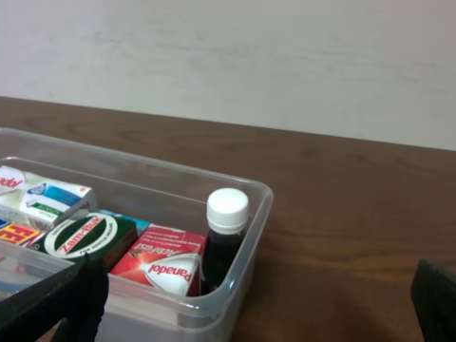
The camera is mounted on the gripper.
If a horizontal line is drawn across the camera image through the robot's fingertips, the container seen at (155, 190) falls above it.
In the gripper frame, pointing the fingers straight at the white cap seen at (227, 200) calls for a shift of 2.3 cm left and 3.8 cm down.
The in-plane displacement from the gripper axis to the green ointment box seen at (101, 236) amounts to 13.5 cm left and 8.8 cm down.
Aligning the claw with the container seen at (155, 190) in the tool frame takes 10.6 cm left and 7.6 cm down.
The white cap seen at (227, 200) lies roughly 12.4 cm from the fingertips.
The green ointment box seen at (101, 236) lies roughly 21.3 cm from the fingertips.
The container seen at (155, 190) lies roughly 23.9 cm from the fingertips.
